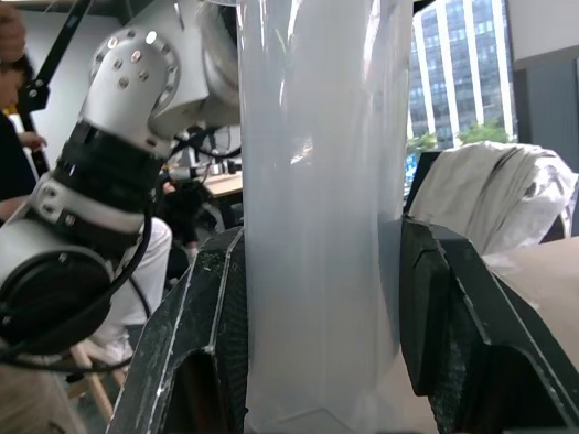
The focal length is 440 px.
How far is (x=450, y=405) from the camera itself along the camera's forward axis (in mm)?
67

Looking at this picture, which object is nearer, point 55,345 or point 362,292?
point 362,292

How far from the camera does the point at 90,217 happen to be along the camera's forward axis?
0.249 metres

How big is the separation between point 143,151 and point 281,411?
0.202m

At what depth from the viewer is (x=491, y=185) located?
3.114ft

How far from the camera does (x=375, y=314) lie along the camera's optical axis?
83mm

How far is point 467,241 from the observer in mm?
77

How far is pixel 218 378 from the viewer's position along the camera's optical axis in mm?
62

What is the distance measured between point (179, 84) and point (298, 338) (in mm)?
193

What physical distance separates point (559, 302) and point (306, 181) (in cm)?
46.6

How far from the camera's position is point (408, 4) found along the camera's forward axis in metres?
0.078

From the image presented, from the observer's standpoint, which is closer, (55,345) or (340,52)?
(340,52)

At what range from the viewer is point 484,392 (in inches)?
2.49

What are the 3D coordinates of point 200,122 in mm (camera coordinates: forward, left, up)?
(261, 54, 57)

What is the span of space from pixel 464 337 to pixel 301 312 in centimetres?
2.9

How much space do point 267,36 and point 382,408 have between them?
7.6 cm

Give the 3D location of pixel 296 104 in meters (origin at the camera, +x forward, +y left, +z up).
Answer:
(0.076, -0.001, 0.020)

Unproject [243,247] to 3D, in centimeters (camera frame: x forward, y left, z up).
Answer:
(8.6, 0.9, -0.6)

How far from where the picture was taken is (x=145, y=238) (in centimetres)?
28.3

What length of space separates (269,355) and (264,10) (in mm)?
64
